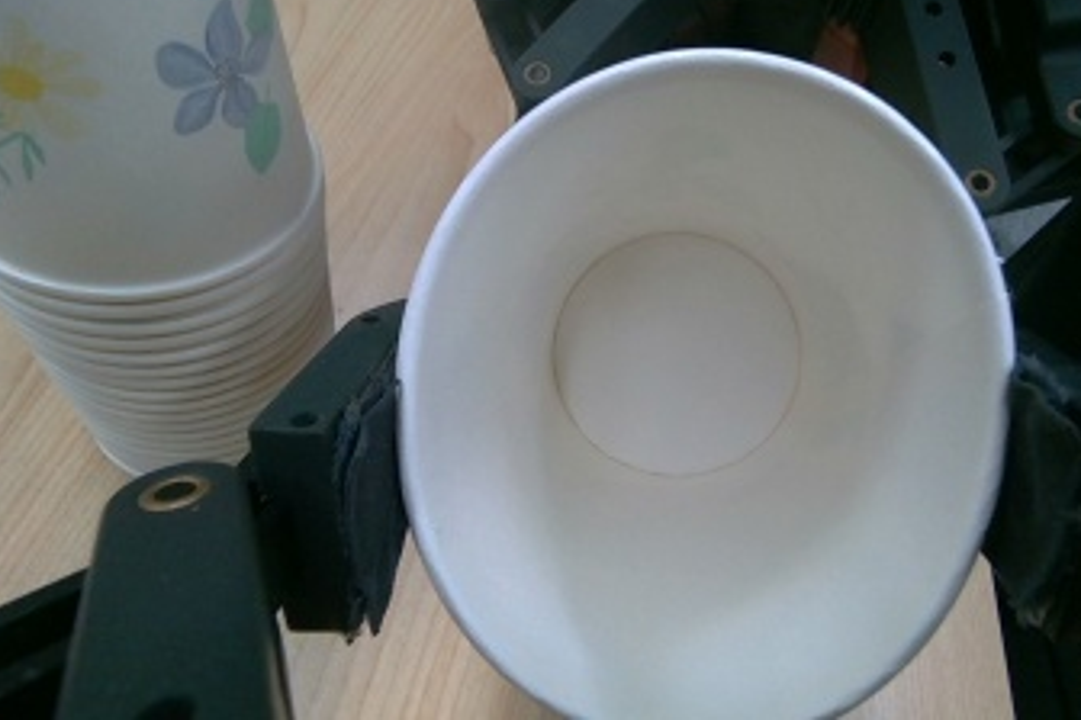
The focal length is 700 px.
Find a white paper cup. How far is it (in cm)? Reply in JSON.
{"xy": [709, 348], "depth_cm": 13.7}
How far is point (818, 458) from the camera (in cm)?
11.3
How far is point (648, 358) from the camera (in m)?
0.139
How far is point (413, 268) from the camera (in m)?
0.273
